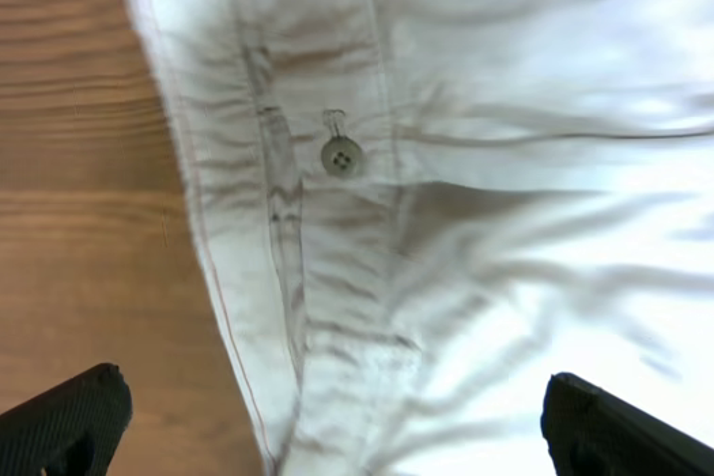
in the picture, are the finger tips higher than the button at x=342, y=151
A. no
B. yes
A.
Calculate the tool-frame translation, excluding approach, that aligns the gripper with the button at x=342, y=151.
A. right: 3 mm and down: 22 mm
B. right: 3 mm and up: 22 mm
B.
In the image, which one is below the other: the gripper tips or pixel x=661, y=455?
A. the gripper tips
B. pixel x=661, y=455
B.
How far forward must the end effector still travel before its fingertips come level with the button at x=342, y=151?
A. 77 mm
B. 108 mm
B.
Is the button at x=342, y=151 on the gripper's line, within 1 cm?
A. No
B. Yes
A.
